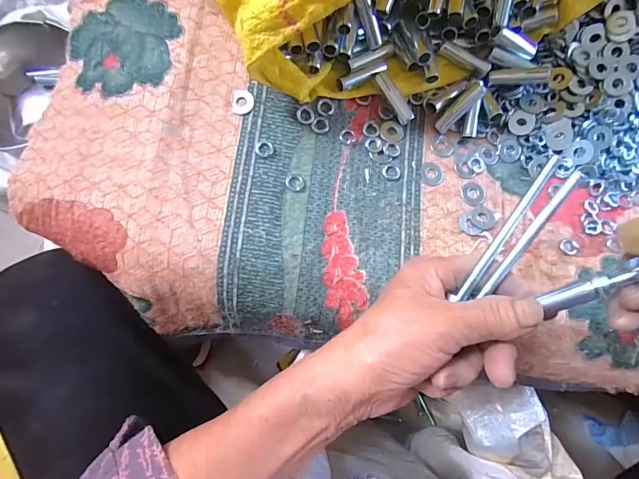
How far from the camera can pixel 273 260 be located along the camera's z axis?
258 mm

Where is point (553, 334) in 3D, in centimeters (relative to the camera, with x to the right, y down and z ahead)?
(17.1, 7.0, 27.2)

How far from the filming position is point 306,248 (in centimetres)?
26.3

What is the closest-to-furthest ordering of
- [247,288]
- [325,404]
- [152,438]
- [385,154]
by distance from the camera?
[325,404]
[152,438]
[247,288]
[385,154]

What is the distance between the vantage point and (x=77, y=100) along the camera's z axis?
282 millimetres

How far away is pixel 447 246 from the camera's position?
0.275 meters

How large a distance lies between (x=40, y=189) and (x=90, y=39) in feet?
0.414

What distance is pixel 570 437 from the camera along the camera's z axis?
2.578 feet

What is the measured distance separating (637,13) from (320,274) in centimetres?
31.1

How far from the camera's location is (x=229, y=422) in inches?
8.10

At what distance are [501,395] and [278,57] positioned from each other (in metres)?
0.361

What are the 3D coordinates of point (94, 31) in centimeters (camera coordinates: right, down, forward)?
(-17.6, -16.2, 29.0)

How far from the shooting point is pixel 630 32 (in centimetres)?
28.5

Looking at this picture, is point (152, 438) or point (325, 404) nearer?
point (325, 404)

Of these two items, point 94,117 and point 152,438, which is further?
point 94,117

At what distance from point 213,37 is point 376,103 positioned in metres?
0.135

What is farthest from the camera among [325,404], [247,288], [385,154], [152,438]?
[385,154]

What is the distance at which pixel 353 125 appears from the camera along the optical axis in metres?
0.290

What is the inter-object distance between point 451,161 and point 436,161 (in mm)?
12

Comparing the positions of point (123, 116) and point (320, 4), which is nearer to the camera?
point (320, 4)

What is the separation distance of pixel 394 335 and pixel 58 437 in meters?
0.216

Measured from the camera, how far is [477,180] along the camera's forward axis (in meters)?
0.292

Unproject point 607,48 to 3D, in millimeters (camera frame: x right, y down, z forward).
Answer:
(225, -149, 290)
